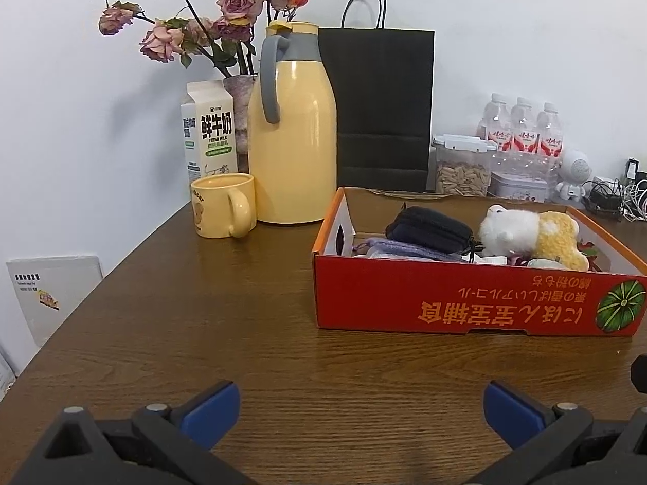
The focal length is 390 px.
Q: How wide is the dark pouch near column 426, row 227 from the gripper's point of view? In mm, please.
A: I'd put it at 35mm.
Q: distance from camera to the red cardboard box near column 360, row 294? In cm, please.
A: Roughly 31.6cm from the viewpoint.
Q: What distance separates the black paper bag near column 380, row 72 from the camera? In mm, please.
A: That's 608mm.
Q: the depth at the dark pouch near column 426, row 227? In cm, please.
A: The depth is 34.0cm.
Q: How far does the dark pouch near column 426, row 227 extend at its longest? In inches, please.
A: Roughly 3.0in.
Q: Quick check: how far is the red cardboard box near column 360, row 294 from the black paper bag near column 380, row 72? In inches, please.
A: Straight line: 19.3in.
